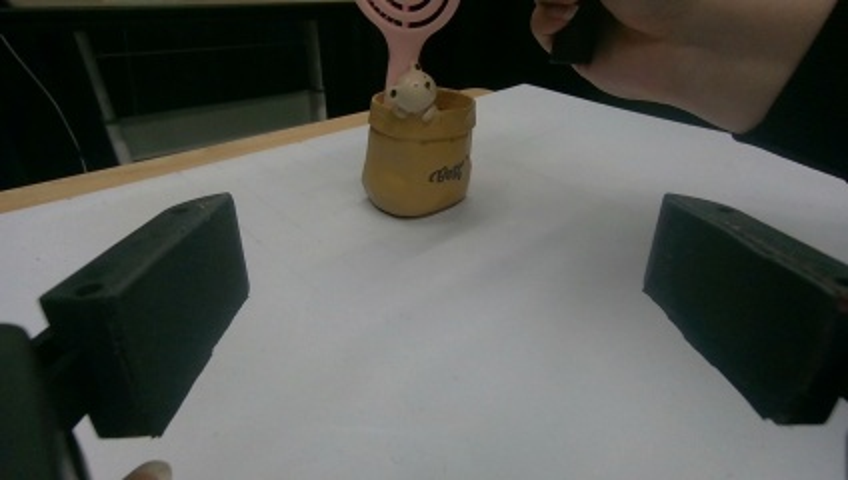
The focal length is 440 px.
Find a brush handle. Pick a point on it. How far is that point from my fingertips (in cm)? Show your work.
Where the fingertips would meet: at (444, 222), depth ≈ 10.8 cm
Brush handle: at (575, 41), depth ≈ 23.9 cm
Ahead = object depth - fingertip depth = 23.9 - 10.8 = 13.1 cm
Right of the fingertips ≈ 7.8 cm
Down from the fingertips ≈ -10.6 cm
Straight-line distance = √(ahead² + right² + down²) = √(13.1² + 7.8² + (-10.6)²) = 18.6 cm
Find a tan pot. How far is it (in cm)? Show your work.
Pixel: (417, 173)
Opposite edges: (369, 147), (468, 156)
Span in the image = √((468 - 369)² + (156 - 147)²) = 99 px
Actual span ≈ 7.3 cm
Depth = focal length · actual span / span in the image = 440 · 7.3 / 99 = 32.4 cm
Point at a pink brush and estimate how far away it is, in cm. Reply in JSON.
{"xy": [407, 21], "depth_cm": 27.6}
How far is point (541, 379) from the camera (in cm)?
20.2
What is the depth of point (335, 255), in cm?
28.0
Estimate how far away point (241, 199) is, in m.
0.343
